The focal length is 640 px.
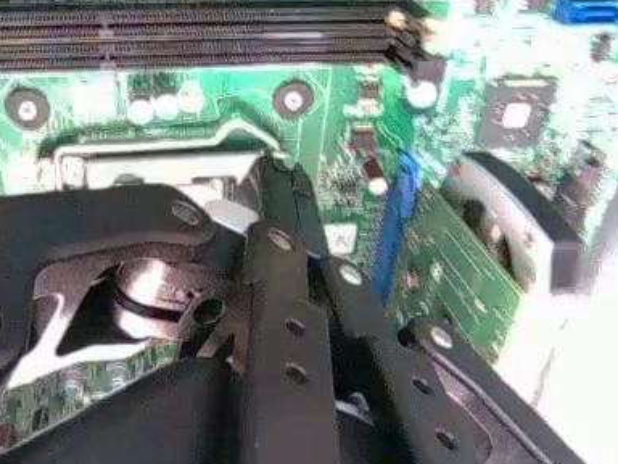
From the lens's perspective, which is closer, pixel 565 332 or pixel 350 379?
pixel 350 379

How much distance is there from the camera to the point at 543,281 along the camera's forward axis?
0.15 m

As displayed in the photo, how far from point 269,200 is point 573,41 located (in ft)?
0.38

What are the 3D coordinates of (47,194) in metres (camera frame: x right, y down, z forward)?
(-0.041, -0.006, 0.095)

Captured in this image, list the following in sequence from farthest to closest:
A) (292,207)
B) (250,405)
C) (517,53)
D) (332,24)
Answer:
1. (517,53)
2. (332,24)
3. (292,207)
4. (250,405)

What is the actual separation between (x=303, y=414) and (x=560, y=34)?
0.16 metres

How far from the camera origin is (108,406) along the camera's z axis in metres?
0.07

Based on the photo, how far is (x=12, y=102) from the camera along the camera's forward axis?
167mm

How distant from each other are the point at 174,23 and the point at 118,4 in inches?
0.59

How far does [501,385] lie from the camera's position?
0.12 m

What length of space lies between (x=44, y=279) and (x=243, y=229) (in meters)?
0.05

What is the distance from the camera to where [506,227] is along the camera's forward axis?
0.542ft

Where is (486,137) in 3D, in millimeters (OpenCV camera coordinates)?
(56, -30, 211)

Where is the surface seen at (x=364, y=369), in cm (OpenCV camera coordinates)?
(0.8, 2.1, 10.1)

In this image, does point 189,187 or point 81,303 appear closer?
point 81,303

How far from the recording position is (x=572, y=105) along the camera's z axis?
213 mm

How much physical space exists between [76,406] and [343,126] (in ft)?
0.49

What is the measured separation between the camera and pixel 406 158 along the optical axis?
0.19 meters

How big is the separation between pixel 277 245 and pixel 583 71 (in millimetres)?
136

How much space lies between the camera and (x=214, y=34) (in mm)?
166

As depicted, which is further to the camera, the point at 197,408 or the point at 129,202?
the point at 129,202

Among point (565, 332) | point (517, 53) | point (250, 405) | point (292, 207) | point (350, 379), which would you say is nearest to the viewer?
point (250, 405)

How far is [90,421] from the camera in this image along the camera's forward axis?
6.9 centimetres
